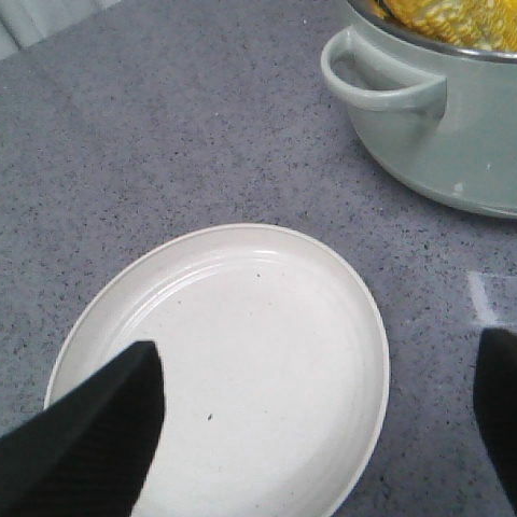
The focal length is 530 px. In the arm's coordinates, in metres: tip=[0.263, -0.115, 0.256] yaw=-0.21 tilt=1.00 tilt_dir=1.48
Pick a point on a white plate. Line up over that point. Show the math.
White plate: at (256, 355)
Where the gripper would land: (378, 504)
Error right in the picture: about -0.066 m
Error up in the picture: about 0.080 m
Picture right, in the arm's axes = (cos(yaw), sin(yaw)) = (cos(-0.21), sin(-0.21)) = (0.978, -0.208)
Picture up, in the arm's axes = (-sin(yaw), cos(yaw)) = (0.208, 0.978)
Move = error right * picture right + error up * picture up = -0.066 * (0.978, -0.208) + 0.080 * (0.208, 0.978) = (-0.048, 0.092) m
Goal = tip + move = (0.263, -0.115) + (-0.048, 0.092) = (0.215, -0.023) m
Distance to move = sqrt((-0.048)^2 + 0.092^2) = 0.104 m
Lined up already (within 0.02 m)? 0.104 >= 0.02, so no
